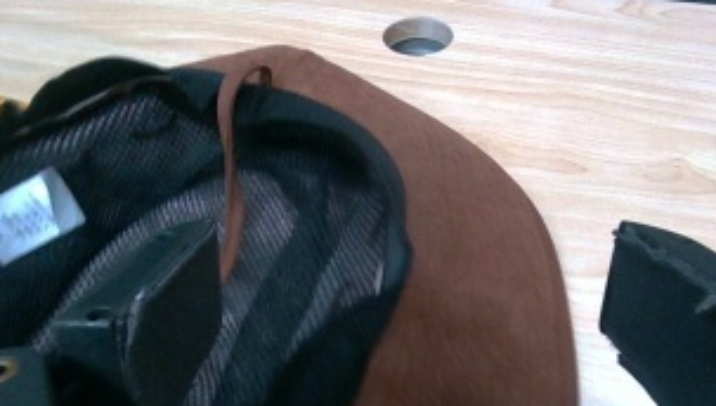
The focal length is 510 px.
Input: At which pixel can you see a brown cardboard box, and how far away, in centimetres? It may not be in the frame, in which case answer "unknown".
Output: unknown
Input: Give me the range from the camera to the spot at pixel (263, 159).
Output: 26.7 cm.
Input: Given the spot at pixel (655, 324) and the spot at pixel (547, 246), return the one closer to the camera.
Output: Looks like the spot at pixel (655, 324).
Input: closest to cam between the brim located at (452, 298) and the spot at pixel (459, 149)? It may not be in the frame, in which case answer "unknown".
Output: Pretty sure it's the brim located at (452, 298).
